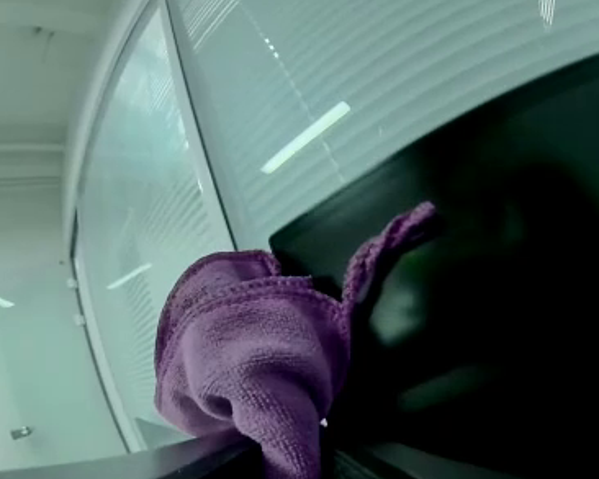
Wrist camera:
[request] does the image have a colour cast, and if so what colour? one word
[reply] Green
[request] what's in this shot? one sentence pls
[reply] A bunched-up purple cloth with a loop or strap sticking up sits in front of a glossy black surface, with glass panels and blinds behind it.
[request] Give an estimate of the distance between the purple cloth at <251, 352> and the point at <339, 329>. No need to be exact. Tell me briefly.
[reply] 4 cm or so.
